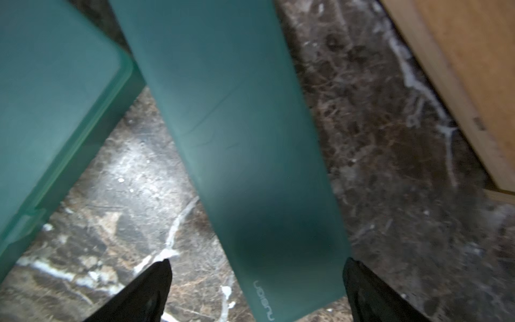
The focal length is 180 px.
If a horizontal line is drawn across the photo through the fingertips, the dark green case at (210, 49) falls above it.
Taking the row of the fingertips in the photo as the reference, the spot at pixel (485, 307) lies below it.
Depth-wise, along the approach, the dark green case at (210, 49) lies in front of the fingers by 4.0 centimetres.
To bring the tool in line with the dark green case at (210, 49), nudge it left.
